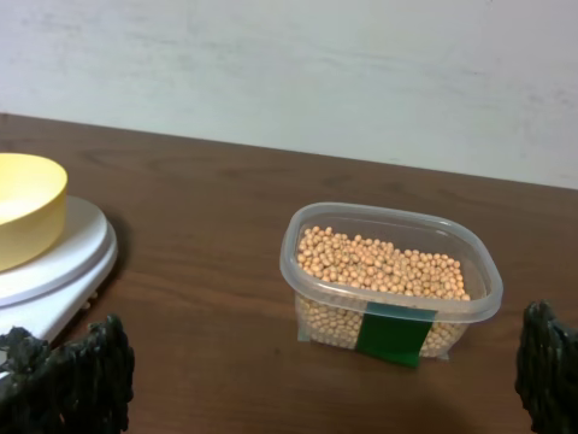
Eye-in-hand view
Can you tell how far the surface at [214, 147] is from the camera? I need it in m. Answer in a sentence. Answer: Measured from the camera, the surface at [214, 147] is 0.604 m away.
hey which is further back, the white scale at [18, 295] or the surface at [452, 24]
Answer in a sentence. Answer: Of the white scale at [18, 295] and the surface at [452, 24], the one sitting further away is the surface at [452, 24].
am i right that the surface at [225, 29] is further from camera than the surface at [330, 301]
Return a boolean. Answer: true
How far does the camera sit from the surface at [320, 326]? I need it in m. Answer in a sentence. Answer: Relative to the camera, the surface at [320, 326] sits at a depth of 0.278 m.
